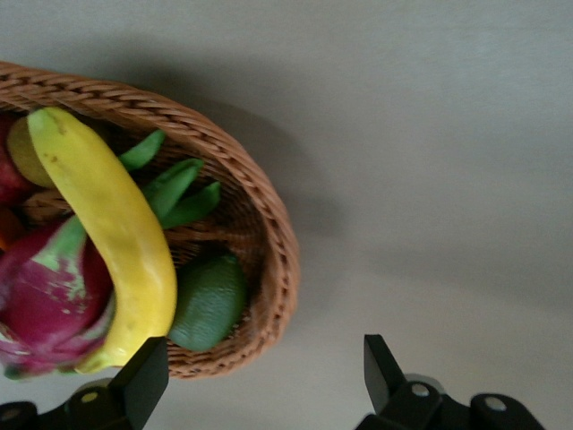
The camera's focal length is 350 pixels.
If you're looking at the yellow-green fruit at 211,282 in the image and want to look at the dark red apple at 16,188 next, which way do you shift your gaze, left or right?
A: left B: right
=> A
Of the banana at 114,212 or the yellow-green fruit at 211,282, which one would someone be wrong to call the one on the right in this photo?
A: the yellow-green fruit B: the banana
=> B
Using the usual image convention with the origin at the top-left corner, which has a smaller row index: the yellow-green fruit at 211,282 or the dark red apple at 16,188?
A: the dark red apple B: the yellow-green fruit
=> A
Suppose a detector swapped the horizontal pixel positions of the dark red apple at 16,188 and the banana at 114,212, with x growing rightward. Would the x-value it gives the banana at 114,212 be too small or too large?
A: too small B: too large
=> A
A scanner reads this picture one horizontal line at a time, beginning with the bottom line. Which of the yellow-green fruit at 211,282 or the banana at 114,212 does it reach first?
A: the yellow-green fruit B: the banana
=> A
